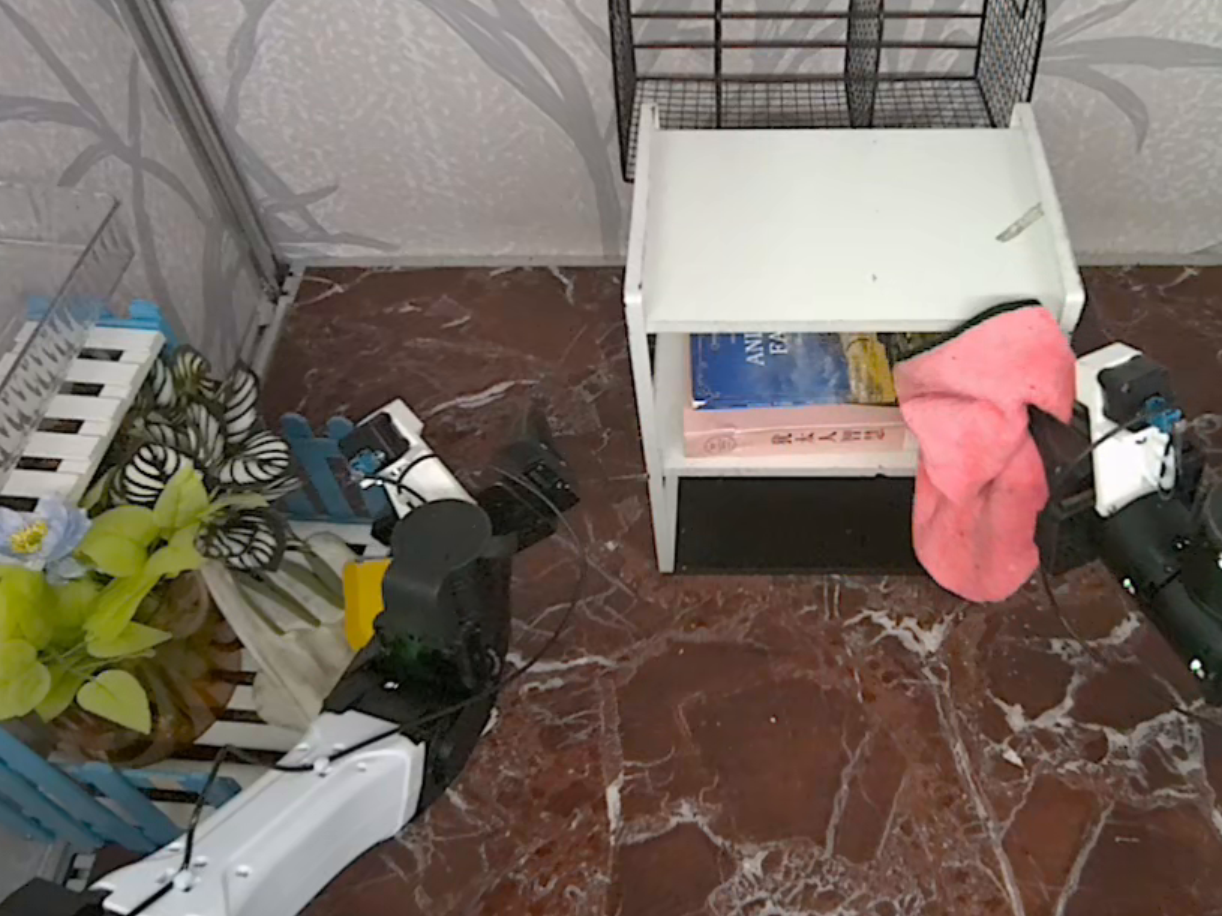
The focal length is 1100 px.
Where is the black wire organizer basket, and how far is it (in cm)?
(942, 17), 104.8 cm
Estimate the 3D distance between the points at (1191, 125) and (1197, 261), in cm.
19.4
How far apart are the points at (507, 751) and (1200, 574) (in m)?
0.578
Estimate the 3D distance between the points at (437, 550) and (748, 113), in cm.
61.6
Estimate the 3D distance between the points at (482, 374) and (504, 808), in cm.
44.6
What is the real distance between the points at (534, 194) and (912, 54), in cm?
42.8
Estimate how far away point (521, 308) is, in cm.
120.4
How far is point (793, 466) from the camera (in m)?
0.855
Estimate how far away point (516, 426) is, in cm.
76.4
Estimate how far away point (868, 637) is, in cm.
95.5
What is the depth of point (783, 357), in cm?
86.2
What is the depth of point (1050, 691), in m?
0.926
